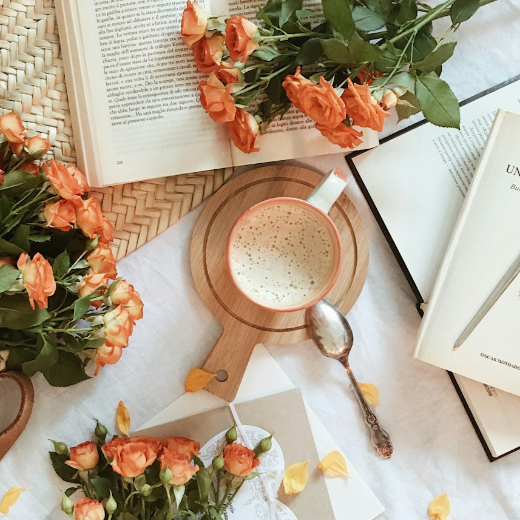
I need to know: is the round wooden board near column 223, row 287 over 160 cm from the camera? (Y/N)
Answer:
N
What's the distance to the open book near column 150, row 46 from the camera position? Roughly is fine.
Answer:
78 cm
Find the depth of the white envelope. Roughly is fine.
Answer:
80 cm
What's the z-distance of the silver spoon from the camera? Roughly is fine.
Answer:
80 cm
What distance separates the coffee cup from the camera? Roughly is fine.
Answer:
79 cm
